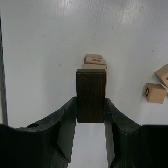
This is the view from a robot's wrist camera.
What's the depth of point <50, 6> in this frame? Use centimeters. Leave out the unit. 23.7
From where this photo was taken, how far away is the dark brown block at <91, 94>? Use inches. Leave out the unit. 5.8
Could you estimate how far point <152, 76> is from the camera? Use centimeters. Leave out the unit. 26.3
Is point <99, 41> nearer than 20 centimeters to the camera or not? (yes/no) no
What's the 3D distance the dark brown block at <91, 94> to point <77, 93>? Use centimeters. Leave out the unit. 1.4
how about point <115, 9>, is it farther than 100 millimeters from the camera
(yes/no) yes
